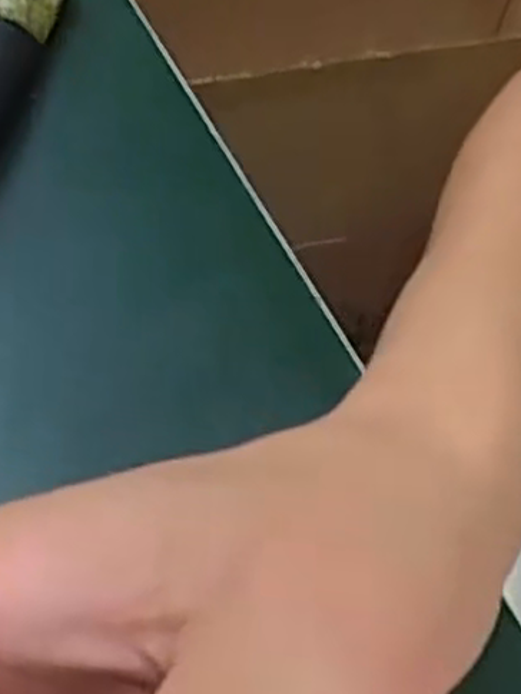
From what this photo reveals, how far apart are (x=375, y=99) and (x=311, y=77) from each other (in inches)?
1.71

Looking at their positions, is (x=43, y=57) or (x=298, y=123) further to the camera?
(x=298, y=123)

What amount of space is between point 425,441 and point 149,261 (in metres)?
0.18

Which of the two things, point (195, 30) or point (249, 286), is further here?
point (195, 30)

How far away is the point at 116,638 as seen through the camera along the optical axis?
0.444 ft

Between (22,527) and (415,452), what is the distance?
0.208 ft

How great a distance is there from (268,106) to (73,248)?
0.31m

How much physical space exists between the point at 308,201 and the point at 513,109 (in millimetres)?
356

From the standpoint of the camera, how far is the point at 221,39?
93.4cm

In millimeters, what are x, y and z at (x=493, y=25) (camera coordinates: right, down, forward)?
(220, -308, 1014)

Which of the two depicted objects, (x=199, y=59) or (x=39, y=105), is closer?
(x=39, y=105)

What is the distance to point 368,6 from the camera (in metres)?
0.94

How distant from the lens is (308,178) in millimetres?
662

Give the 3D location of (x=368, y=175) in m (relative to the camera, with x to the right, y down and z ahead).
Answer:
(0.067, -0.109, 0.662)

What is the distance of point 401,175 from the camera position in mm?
664

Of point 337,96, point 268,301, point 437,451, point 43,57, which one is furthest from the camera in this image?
point 337,96

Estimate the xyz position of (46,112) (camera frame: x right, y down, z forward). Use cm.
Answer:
(-7.4, -8.1, 34.9)

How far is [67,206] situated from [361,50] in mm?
707

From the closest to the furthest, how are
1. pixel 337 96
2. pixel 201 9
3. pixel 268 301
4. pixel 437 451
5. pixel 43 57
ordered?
pixel 437 451 → pixel 268 301 → pixel 43 57 → pixel 337 96 → pixel 201 9

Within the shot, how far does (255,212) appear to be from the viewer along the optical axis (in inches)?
13.60

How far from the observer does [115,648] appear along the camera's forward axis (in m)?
0.14

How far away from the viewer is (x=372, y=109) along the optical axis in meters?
0.62

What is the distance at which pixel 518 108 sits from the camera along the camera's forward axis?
1.067 feet
